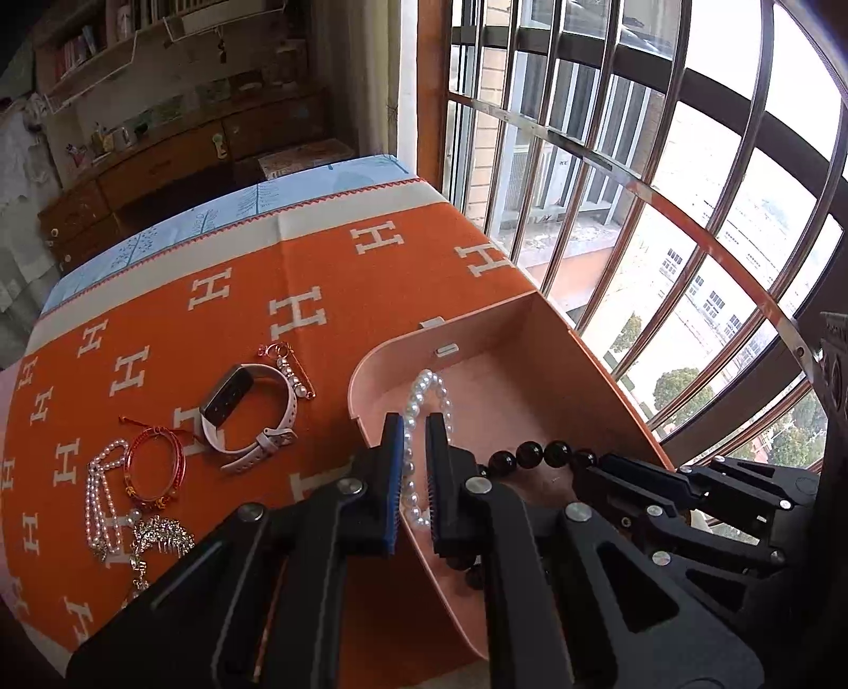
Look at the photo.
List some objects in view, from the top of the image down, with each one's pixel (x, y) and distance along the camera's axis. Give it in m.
- silver jewelry: [286, 361]; 0.214 m
- red string bracelet: [159, 503]; 0.139 m

